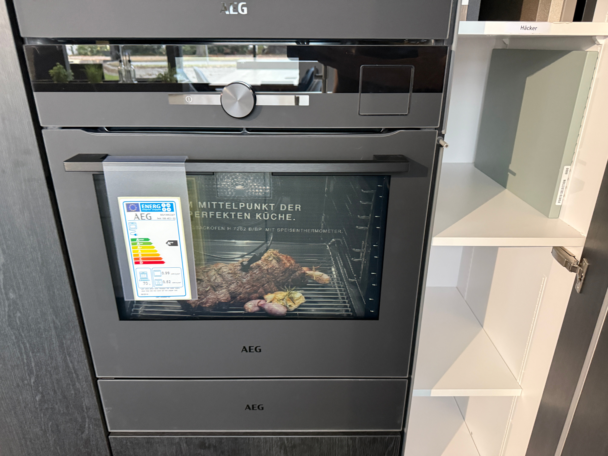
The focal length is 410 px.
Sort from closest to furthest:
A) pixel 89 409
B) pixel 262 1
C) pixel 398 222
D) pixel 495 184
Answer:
pixel 262 1 → pixel 398 222 → pixel 89 409 → pixel 495 184

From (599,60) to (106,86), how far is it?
34.2 inches

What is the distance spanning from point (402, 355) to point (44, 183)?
2.46 feet

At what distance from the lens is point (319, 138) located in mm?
693

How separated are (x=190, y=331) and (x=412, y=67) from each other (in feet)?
2.10

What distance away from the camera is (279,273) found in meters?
0.79

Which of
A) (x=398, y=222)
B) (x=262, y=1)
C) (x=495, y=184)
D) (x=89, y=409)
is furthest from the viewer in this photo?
(x=495, y=184)

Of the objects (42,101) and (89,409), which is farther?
(89,409)

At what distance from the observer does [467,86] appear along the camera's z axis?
44.7 inches

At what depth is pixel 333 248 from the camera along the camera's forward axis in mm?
773

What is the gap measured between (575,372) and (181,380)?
0.78 meters

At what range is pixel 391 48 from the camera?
0.64 metres

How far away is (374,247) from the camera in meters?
0.77

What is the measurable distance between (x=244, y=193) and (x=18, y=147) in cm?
38

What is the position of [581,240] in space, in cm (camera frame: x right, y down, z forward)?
(53, 2, 78)

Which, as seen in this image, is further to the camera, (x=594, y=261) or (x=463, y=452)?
(x=463, y=452)

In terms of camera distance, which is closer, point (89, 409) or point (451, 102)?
point (89, 409)

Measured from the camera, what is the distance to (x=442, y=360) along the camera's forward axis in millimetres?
1021

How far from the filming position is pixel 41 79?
2.16 feet

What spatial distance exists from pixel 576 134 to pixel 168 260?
2.70 ft

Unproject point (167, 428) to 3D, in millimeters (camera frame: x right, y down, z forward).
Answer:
(-300, 441, 903)

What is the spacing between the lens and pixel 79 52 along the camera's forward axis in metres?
0.64

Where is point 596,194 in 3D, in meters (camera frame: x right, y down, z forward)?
(0.54, -0.06, 0.76)
